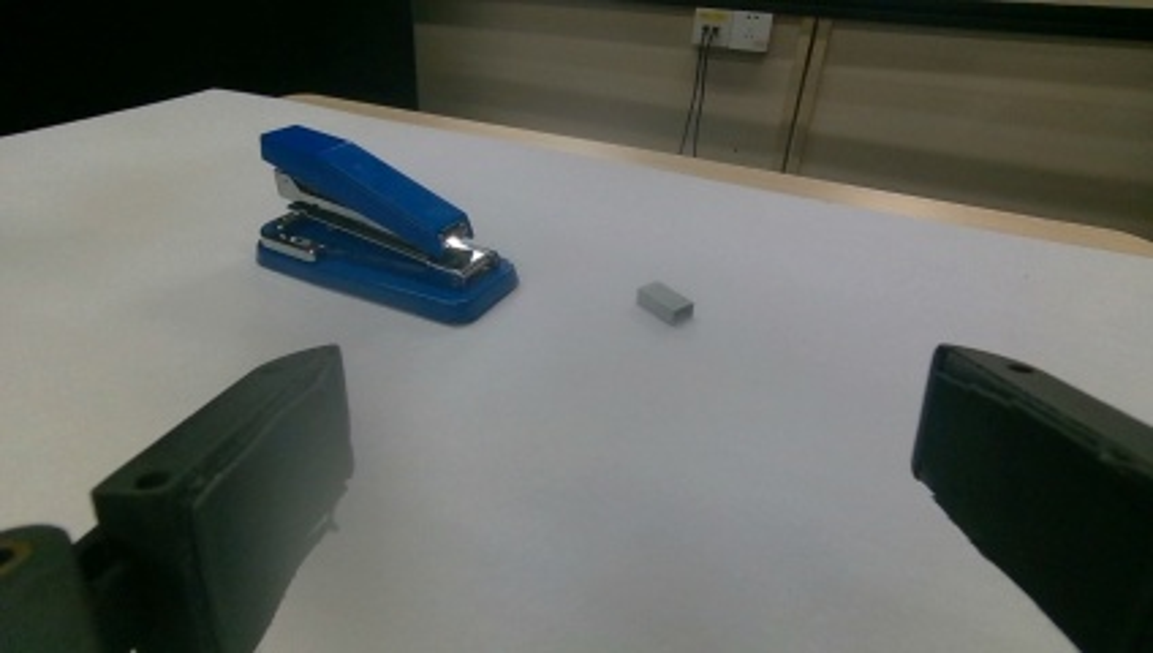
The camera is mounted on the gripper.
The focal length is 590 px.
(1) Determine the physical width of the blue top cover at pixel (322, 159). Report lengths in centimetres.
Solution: around 2.4 cm
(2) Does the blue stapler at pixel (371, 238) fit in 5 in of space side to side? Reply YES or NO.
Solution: YES
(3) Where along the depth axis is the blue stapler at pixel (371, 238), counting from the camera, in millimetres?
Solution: around 275 mm
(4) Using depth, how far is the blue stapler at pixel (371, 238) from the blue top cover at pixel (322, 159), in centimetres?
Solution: around 4.1 cm
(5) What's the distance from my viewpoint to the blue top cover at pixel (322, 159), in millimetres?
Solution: around 268 mm
